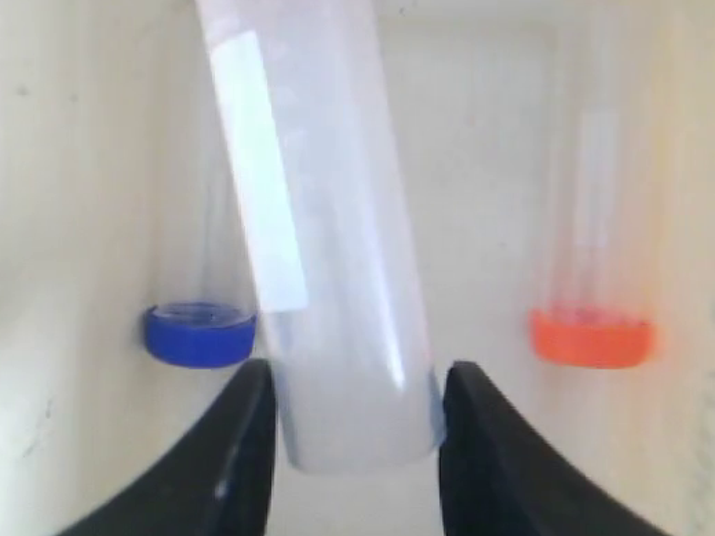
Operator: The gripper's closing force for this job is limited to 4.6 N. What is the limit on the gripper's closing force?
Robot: The closing force is limited to 4.6 N.
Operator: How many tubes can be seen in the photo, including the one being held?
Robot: There are three tubes.
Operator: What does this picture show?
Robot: A dark two-fingered gripper holds a translucent whitish tube above a pale surface, with a blue-capped tube on the left and an orange-capped tube on the right.
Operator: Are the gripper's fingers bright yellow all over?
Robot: No, they are black.
Operator: Tell me how far into the scene the blue-capped tube at pixel 201,331 sits, measured from the camera. Round it.
Robot: ~8 in
